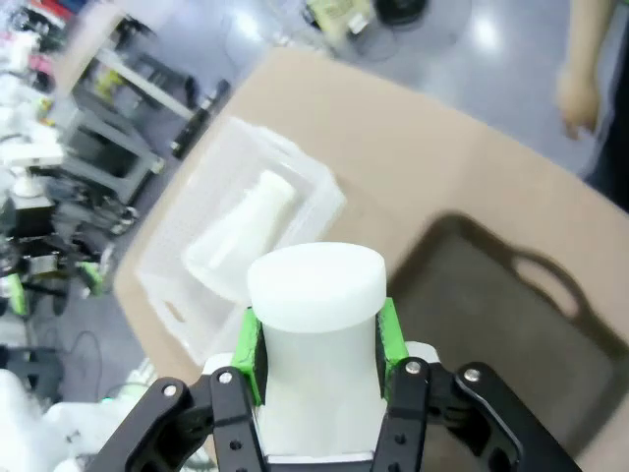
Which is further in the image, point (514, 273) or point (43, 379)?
point (43, 379)

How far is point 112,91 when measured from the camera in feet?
9.54

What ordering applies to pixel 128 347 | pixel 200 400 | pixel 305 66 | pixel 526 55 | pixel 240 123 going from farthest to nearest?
1. pixel 128 347
2. pixel 526 55
3. pixel 305 66
4. pixel 240 123
5. pixel 200 400

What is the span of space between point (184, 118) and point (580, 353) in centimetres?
250.4

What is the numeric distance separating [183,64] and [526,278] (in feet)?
9.75

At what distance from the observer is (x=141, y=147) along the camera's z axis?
199.5cm

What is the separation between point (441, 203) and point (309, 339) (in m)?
0.33

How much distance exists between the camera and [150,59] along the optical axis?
7.118 feet

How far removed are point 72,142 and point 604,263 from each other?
288.1cm

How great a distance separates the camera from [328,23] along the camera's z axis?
1524mm

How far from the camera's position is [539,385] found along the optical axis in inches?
11.58

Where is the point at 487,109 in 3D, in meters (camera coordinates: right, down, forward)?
(0.716, -0.565, 1.289)

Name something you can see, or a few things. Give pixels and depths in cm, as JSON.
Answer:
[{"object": "tray", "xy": [512, 324], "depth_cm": 32.5}, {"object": "table", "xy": [414, 148], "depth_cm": 43.7}]

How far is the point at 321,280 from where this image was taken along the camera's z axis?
0.414ft

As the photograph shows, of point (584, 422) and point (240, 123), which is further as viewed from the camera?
point (240, 123)

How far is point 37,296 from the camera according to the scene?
108.05 inches

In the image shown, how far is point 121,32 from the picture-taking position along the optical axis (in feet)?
10.13

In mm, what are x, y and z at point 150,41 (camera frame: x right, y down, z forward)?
(-1734, -2150, 3054)
